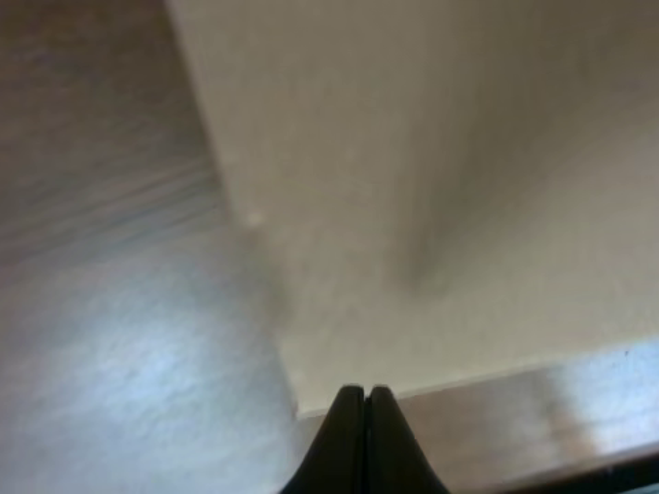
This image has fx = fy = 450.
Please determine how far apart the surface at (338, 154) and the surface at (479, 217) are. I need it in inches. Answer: Close to 3.3 inches.
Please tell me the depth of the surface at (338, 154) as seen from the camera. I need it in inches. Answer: Roughly 8.5 inches.
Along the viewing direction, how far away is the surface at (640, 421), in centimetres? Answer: 32.0 centimetres.
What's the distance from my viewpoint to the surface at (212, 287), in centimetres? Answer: 25.3 centimetres from the camera.
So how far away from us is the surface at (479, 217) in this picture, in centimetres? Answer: Estimated at 23.3 centimetres.
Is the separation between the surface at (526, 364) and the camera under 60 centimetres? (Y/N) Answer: Y.
